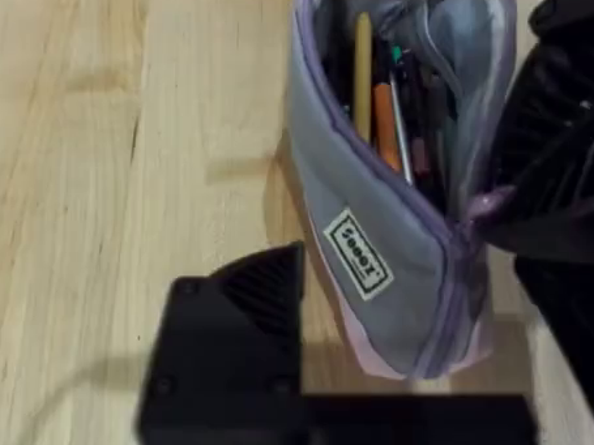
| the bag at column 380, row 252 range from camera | 21.6 cm |
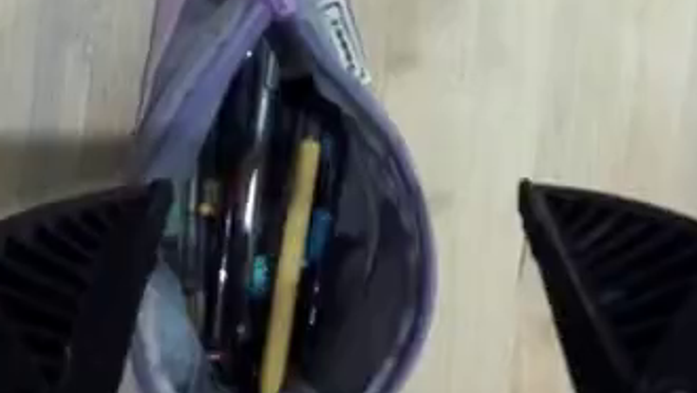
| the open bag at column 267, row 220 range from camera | 33.5 cm |
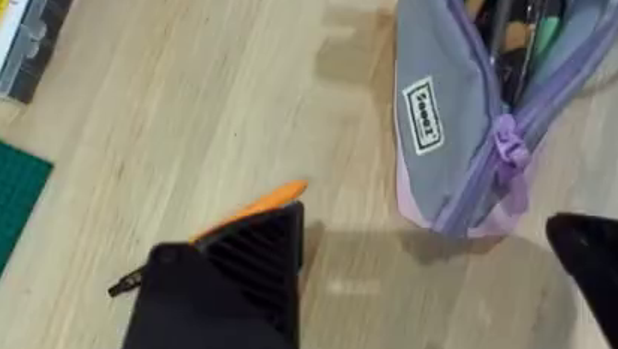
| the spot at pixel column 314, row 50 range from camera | 37.6 cm |
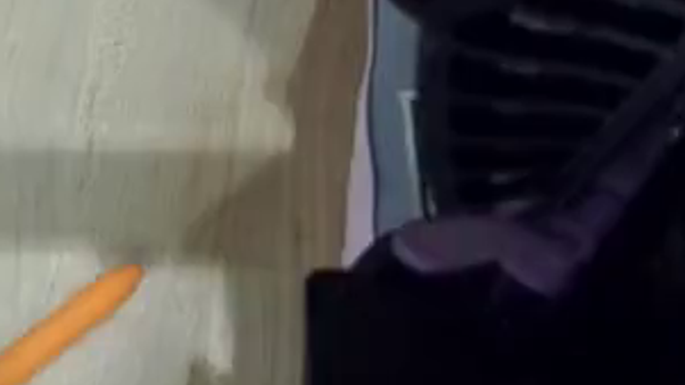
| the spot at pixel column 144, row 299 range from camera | 23.7 cm |
